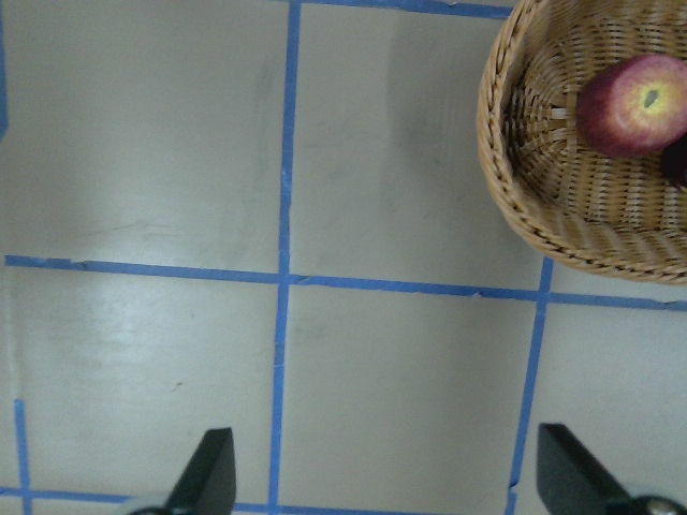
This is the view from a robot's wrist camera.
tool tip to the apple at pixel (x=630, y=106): 31.4 cm
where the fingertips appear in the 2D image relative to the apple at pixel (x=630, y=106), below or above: below
